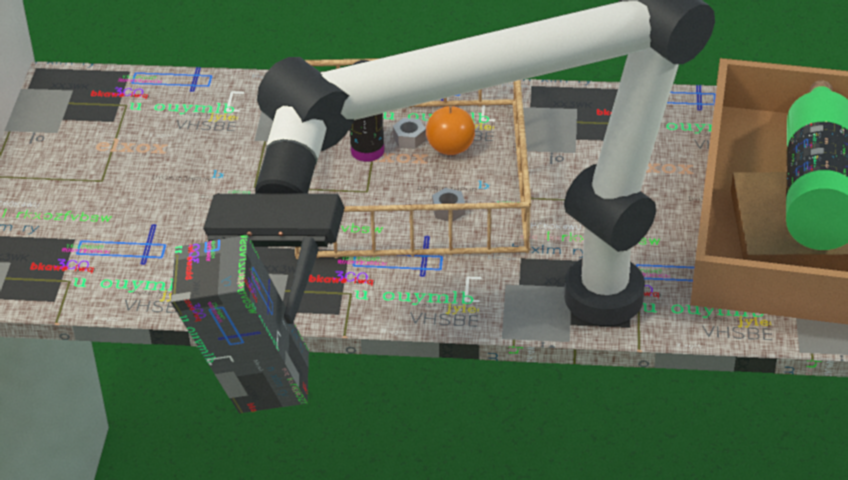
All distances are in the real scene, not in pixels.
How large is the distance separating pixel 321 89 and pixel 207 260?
27.7cm

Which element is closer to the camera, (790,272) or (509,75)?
(509,75)

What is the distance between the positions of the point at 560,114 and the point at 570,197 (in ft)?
1.29

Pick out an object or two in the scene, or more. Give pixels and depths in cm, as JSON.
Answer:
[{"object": "box", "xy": [240, 324], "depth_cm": 172.5}]

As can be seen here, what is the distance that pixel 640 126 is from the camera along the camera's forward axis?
202.3 centimetres

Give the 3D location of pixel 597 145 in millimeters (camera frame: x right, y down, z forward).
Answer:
(231, -126, 2429)

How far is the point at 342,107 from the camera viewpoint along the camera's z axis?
6.312 feet

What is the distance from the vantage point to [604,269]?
214.3 cm

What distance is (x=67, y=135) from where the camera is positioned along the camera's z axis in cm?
246.4

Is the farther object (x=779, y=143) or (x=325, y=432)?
(x=325, y=432)

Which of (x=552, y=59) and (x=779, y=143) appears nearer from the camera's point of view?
(x=552, y=59)

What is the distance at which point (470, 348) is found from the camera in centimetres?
217.1

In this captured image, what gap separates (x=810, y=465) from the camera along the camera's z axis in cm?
304.2

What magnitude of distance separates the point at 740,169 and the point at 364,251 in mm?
511

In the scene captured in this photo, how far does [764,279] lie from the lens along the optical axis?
2153mm

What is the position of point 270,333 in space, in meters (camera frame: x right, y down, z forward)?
(-0.147, 0.089, 1.745)

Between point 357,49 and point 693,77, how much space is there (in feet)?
2.35

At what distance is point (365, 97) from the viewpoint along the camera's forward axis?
1.92m
